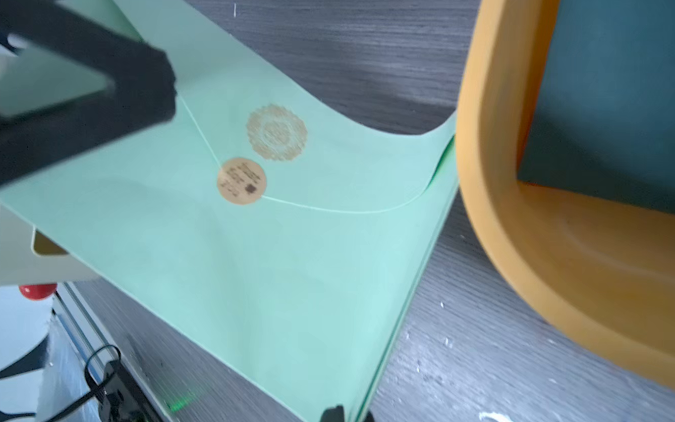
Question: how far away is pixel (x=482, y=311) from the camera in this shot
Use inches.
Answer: 6.1 inches

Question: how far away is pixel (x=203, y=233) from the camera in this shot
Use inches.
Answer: 5.7 inches

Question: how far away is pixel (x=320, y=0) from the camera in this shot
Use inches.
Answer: 8.9 inches

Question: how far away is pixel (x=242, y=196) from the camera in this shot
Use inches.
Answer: 5.8 inches

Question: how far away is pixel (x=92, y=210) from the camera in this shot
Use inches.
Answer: 5.4 inches

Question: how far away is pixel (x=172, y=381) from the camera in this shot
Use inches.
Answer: 13.0 inches

